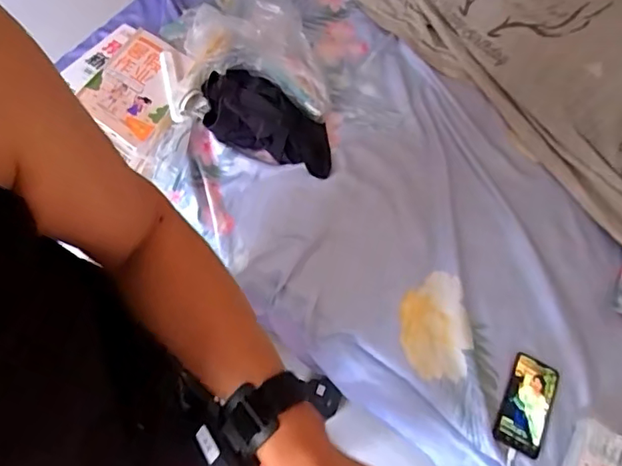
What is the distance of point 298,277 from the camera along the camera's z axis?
44.66 inches

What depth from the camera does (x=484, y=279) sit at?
1.146m

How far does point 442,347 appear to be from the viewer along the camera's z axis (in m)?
1.083

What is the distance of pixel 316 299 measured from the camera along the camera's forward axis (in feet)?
3.680

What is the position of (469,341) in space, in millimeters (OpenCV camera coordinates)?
(306, 208, 1098)

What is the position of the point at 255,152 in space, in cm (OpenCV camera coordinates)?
(-13.6, -19.5, 121.9)

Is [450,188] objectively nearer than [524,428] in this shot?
No

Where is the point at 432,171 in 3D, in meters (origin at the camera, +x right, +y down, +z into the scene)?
(0.283, -0.149, 1.255)

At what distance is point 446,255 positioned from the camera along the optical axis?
1.161 meters

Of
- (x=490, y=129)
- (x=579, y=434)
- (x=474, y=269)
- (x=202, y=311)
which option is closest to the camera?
(x=202, y=311)

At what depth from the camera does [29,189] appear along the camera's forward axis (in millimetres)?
235

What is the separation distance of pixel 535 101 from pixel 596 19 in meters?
0.229

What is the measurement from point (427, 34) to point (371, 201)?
18.70 inches

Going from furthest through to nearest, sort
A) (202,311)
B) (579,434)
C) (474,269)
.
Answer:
1. (474,269)
2. (579,434)
3. (202,311)

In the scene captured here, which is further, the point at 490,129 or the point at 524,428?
the point at 490,129

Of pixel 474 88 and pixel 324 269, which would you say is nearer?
pixel 324 269

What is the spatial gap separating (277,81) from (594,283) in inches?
31.82

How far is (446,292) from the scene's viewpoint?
3.702 feet

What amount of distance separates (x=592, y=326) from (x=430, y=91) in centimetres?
61.2

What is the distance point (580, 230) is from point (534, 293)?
17.8cm

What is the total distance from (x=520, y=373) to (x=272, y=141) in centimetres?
70.6

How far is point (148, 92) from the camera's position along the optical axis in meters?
1.150

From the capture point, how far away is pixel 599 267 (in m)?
1.158
